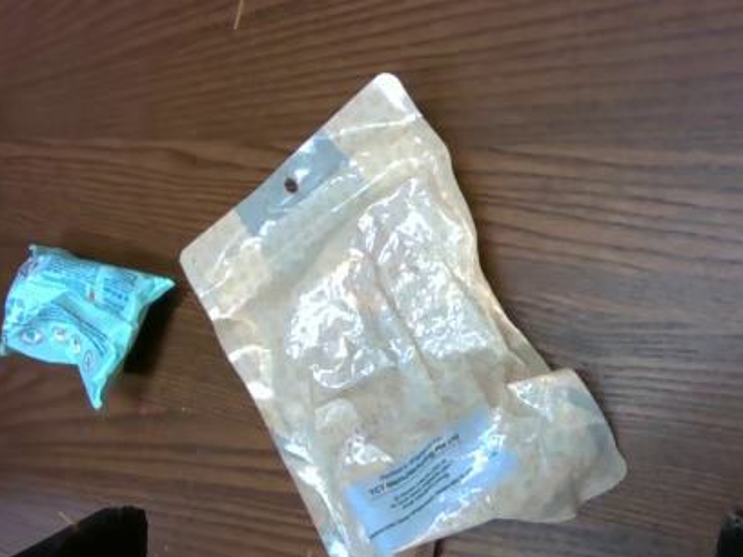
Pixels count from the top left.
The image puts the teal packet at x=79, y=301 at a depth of 35.6 centimeters.
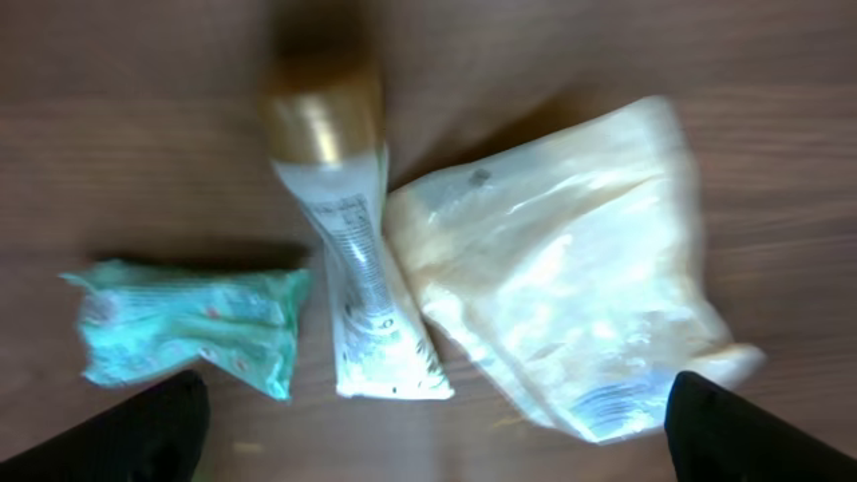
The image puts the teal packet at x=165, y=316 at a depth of 22.8 centimeters.
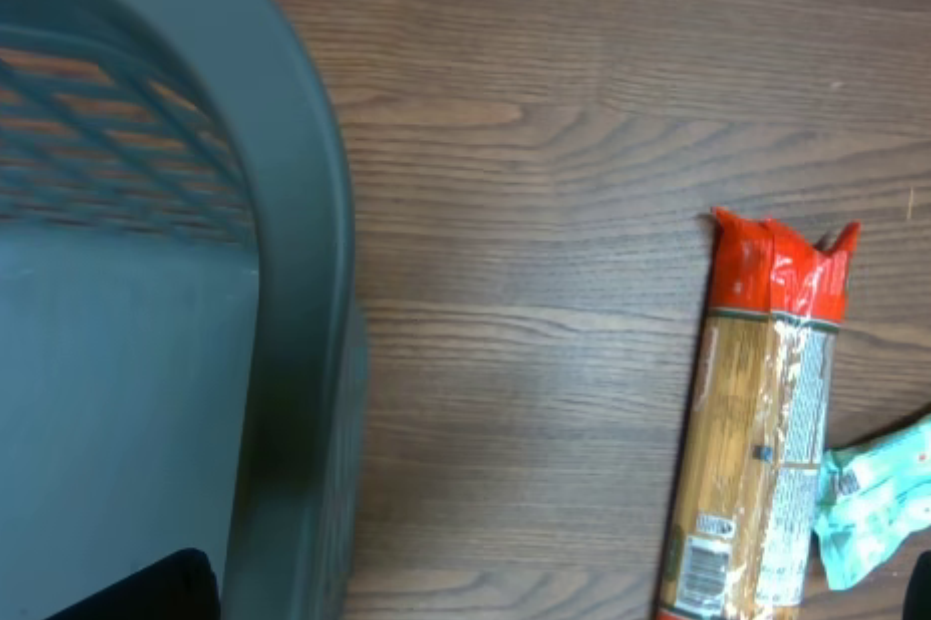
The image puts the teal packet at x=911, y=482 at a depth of 38.8 centimeters.
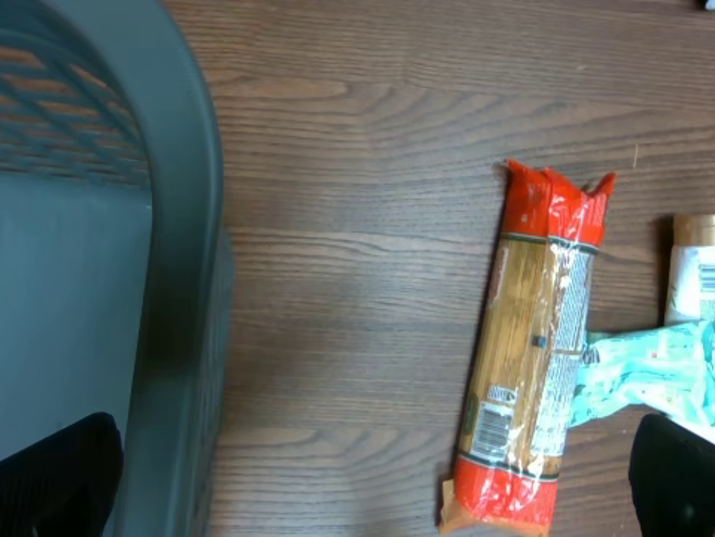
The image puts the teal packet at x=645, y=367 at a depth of 38.8 centimeters.
